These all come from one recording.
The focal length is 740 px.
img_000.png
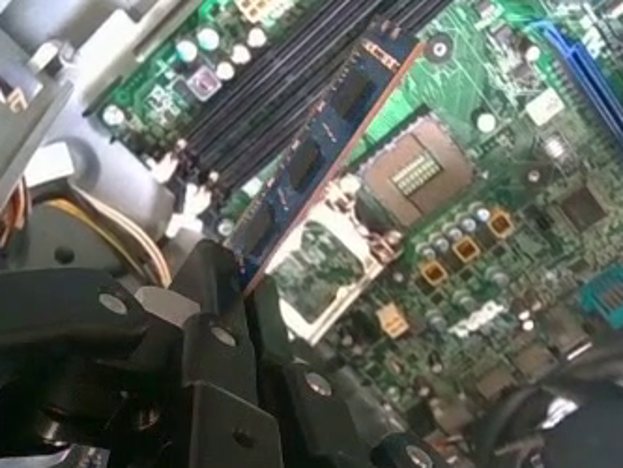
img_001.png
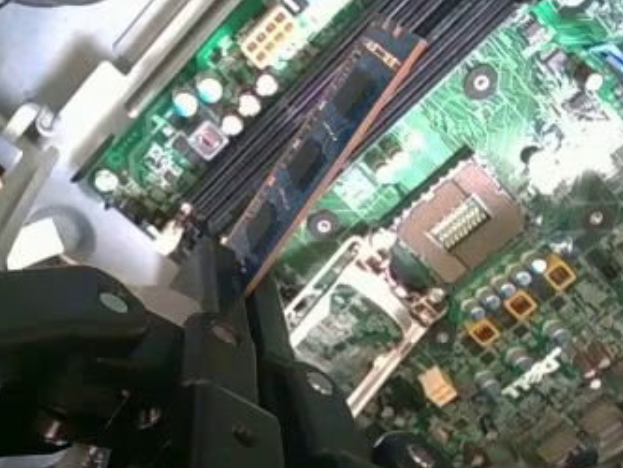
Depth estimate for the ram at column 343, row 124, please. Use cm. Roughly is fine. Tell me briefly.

Looks like 14 centimeters.

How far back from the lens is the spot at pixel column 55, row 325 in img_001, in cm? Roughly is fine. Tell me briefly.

Roughly 10 centimeters from the viewpoint.

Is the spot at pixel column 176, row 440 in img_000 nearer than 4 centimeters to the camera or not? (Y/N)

N.

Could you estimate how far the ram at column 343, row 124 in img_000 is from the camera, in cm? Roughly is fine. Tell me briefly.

I'd estimate 14 centimeters.

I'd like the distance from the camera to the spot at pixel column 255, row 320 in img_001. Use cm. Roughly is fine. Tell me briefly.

14 centimeters or so.

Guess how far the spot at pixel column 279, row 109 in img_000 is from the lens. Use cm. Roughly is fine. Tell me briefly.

It's about 32 centimeters away.

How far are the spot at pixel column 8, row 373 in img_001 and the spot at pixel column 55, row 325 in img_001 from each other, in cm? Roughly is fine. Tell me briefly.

My estimate is 1 centimeter.

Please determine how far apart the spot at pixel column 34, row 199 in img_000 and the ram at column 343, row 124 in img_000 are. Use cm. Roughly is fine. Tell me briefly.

~22 centimeters

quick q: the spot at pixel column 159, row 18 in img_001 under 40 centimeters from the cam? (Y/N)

Y.

